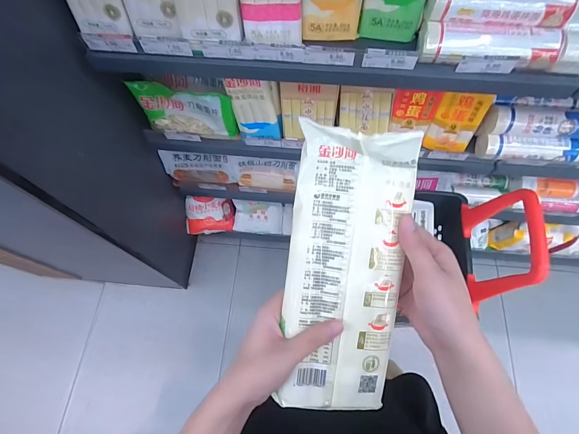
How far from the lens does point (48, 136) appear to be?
0.715 metres

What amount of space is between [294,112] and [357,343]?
671 mm

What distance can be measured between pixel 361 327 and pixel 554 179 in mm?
1152

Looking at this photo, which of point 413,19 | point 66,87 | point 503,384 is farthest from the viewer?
point 66,87

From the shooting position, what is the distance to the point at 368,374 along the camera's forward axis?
12.81 inches

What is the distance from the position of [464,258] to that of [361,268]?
0.786 meters

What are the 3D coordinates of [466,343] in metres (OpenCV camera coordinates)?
(0.152, 0.109, 0.283)

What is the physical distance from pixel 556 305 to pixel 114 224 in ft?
7.210

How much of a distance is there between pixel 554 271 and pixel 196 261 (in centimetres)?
190.0

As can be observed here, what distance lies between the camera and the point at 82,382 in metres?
1.396

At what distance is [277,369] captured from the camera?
0.312 m

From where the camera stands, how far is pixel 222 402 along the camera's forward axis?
30.6 cm

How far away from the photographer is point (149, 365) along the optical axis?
1486 millimetres

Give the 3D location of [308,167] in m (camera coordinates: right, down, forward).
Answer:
(0.018, -0.046, 0.312)

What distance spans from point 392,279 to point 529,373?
2193mm

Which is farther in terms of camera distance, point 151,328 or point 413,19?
point 151,328

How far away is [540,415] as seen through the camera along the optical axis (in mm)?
1824

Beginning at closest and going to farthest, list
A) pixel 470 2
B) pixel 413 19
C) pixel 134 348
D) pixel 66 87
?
pixel 470 2, pixel 413 19, pixel 66 87, pixel 134 348

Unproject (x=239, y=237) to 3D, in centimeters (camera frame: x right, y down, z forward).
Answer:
(-24.3, 10.2, 161.3)

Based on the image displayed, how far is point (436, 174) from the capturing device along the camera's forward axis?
43.39 inches

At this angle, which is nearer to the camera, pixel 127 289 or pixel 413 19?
pixel 413 19

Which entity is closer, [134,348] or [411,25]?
[411,25]

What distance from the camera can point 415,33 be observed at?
0.670 metres
